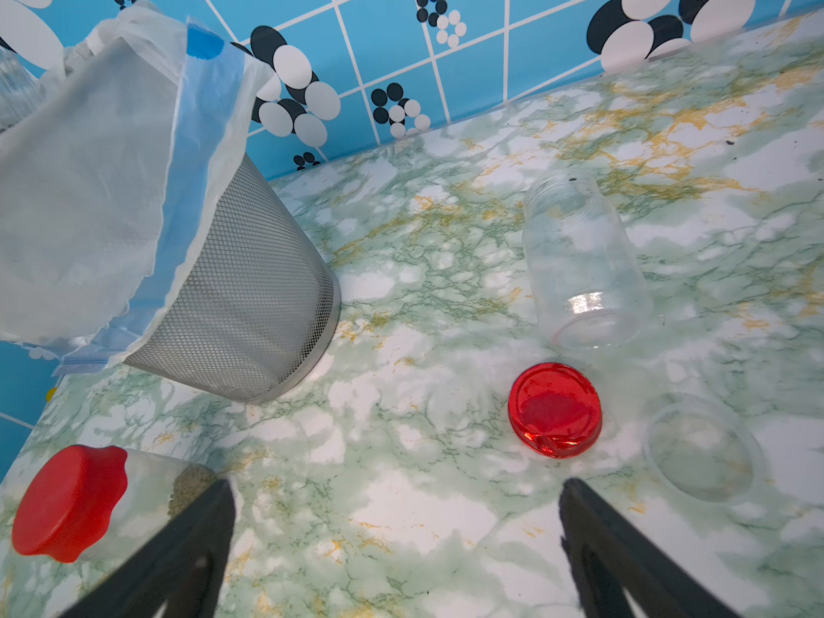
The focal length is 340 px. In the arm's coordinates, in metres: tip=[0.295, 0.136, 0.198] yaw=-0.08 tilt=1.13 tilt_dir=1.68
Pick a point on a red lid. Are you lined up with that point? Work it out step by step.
Red lid: at (75, 492)
Spot straight below the gripper: (493, 543)
Gap right in the picture ≈ -0.255 m
Gap up in the picture ≈ 0.024 m
Picture right, in the arm's axes = (cos(yaw), sin(yaw)) = (cos(-0.08), sin(-0.08)) = (0.997, -0.080)
Picture up, in the arm's axes = (-sin(yaw), cos(yaw)) = (0.080, 0.997)
Move = gap right × picture right + gap up × picture up = -0.255 × (0.997, -0.080) + 0.024 × (0.080, 0.997) = (-0.252, 0.044) m
Target = tip + move = (0.295, 0.136) + (-0.252, 0.044) = (0.043, 0.180) m
Distance to move = √((-0.252)² + 0.044²) = 0.256 m
Lined up (within 0.02 m)? 0.256 ≥ 0.02, so no
